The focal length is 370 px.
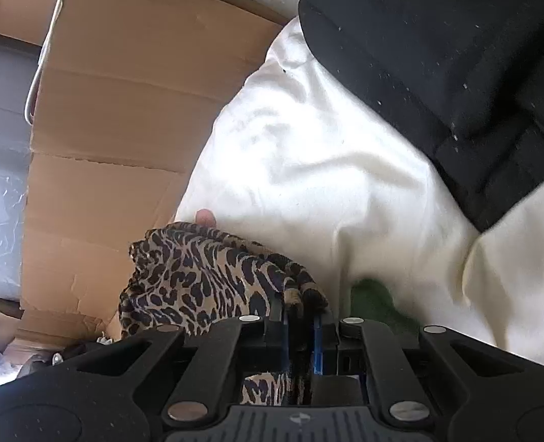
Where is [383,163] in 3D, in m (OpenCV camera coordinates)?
(0.057, -0.029, 0.185)

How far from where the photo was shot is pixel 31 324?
73.1cm

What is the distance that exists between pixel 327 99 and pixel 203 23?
0.536 feet

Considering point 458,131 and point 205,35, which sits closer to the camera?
point 458,131

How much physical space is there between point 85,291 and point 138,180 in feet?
1.18

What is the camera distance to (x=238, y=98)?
0.33 m

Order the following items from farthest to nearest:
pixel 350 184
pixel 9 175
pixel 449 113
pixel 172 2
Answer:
pixel 9 175 → pixel 172 2 → pixel 350 184 → pixel 449 113

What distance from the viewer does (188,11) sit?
0.965 ft

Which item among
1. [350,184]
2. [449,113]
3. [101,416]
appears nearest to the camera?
[101,416]

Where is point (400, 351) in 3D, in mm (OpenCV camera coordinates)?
(28, 29, 75)

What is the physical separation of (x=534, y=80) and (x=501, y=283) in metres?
0.08

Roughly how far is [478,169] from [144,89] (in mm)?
326

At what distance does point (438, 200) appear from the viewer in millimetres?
144

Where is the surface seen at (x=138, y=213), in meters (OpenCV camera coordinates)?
(-0.193, -0.010, 0.514)

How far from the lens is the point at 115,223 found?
0.53 metres

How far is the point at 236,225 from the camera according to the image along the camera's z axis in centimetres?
31.7

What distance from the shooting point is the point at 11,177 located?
0.49 m

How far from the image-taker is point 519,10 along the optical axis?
0.09 m

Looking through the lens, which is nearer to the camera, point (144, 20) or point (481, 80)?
point (481, 80)

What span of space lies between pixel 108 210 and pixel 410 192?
1.474 feet

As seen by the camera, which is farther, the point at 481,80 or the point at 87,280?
the point at 87,280

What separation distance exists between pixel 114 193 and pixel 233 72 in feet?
0.77

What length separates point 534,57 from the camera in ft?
0.30
